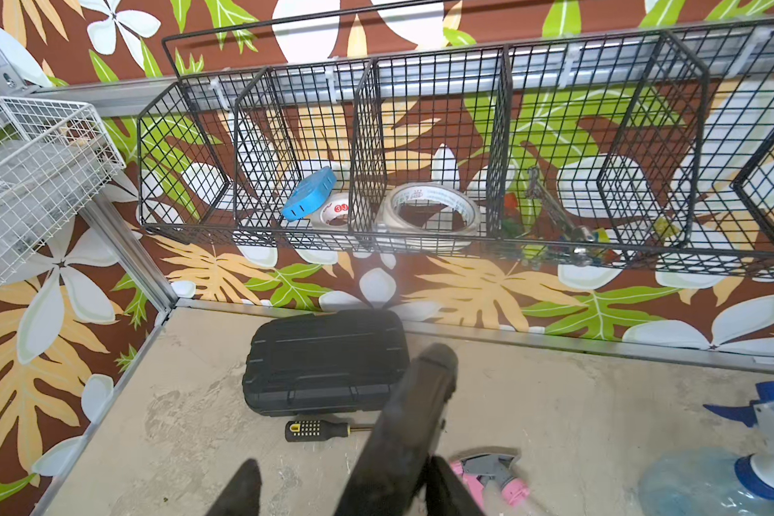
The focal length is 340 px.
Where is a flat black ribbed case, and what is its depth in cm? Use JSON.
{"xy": [325, 361], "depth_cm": 50.4}
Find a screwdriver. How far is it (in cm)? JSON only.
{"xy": [318, 429], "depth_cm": 48.7}
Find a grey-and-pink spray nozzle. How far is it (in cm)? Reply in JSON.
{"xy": [487, 471], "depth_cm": 42.9}
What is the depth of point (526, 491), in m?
0.41
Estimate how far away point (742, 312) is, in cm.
45.6
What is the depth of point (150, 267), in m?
0.70
